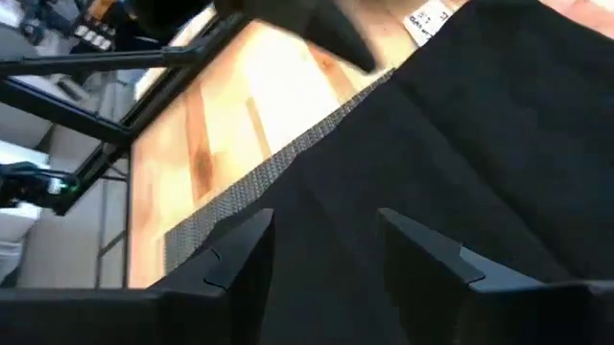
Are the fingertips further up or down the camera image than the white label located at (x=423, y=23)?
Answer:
down
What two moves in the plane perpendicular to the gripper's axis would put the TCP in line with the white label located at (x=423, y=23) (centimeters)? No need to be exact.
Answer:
10 centimeters to the right, then 8 centimeters up
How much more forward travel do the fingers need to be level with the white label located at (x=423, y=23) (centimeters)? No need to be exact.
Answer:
22 centimeters
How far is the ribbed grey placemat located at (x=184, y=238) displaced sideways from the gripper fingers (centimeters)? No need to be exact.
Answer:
17 centimeters to the left
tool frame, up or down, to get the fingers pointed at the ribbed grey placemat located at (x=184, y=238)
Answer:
down
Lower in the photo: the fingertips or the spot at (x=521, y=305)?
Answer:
the spot at (x=521, y=305)
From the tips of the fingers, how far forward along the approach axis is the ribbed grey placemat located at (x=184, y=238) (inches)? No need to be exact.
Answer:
10 inches
